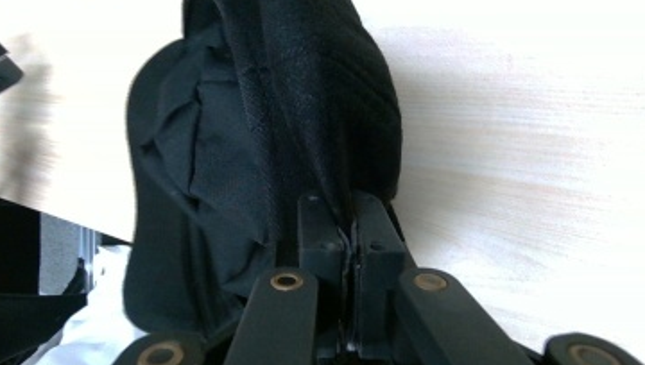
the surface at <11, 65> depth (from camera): 355 millimetres
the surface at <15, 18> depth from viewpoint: 421 millimetres
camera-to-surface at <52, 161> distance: 420 millimetres
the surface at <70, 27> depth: 380 millimetres
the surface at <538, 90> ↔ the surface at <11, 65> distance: 437 millimetres
